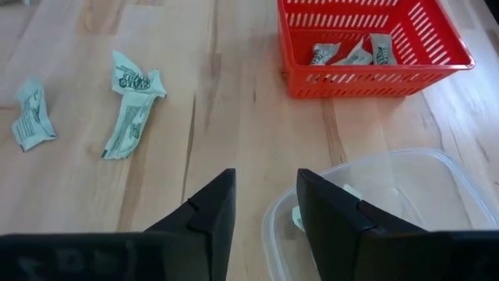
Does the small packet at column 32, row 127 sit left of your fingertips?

yes

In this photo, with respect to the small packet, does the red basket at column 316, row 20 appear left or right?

right

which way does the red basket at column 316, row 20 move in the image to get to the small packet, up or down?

down

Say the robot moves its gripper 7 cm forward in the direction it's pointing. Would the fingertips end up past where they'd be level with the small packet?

no

